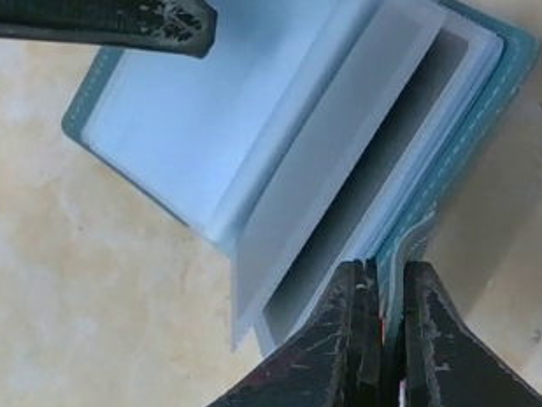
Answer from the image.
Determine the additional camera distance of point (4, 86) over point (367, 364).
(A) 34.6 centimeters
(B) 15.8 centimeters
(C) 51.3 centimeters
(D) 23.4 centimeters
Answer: (D)
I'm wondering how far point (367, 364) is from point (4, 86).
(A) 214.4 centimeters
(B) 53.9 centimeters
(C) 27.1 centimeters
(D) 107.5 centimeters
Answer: (C)
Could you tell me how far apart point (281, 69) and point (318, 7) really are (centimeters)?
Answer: 2.0 centimeters
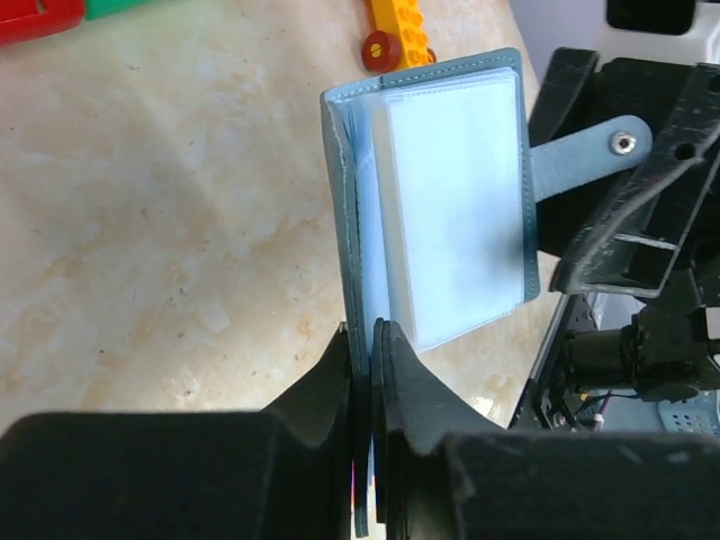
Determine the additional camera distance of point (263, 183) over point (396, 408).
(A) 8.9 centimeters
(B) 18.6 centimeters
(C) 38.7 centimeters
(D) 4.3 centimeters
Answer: (B)
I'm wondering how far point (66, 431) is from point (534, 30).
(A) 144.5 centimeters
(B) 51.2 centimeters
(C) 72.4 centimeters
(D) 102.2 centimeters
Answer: (C)
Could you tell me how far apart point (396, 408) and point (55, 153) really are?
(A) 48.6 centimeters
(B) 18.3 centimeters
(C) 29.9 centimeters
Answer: (B)
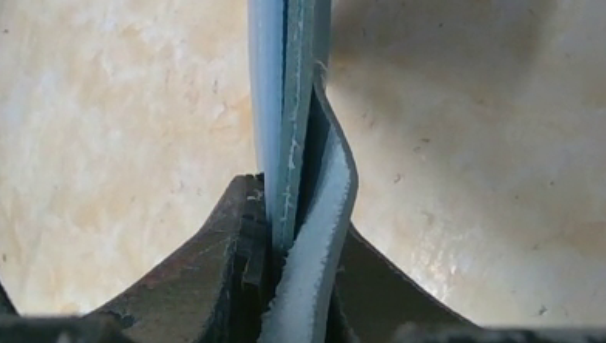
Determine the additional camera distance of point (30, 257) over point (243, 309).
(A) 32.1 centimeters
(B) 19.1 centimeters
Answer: (A)
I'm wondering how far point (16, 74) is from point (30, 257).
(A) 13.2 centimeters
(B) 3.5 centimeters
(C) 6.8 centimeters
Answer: (A)
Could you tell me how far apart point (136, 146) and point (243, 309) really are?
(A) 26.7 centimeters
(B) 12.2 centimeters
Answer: (A)
